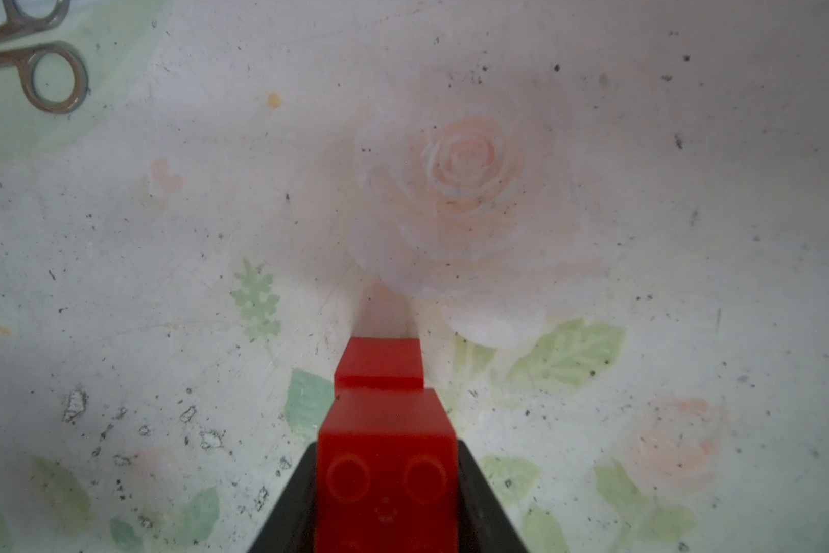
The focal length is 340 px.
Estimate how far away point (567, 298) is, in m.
0.153
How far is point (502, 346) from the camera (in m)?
0.157
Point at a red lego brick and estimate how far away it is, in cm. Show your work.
Pixel: (387, 441)
Endpoints: (317, 470), (457, 471)
Size in the image = sqrt((457 - 317)**2 + (471 - 470)**2) = 140 px
Real size ~ 3.1 cm
Depth = focal length * real size / size in the image = 340 * 3.1 / 140 = 7.5 cm
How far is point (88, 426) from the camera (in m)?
0.171
